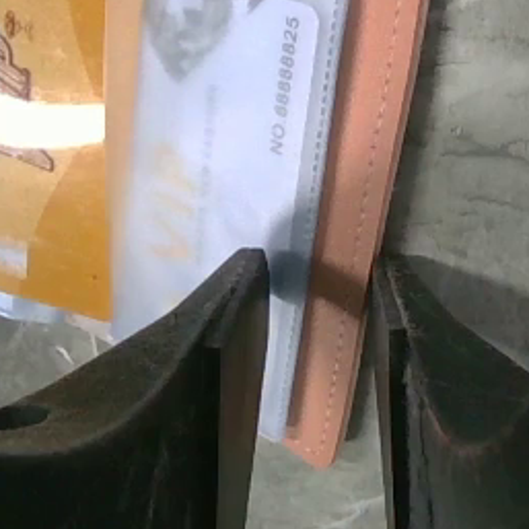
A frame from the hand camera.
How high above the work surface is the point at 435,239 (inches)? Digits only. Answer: 0.0
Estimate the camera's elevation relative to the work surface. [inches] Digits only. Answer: 4.9
